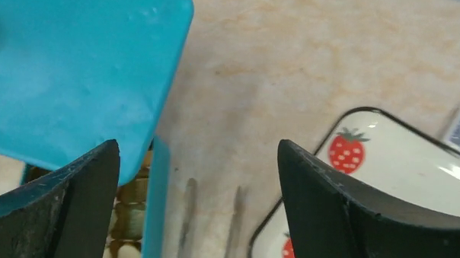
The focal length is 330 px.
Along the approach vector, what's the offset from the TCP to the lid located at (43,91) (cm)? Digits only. 9.0
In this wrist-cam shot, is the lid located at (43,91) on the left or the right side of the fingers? left
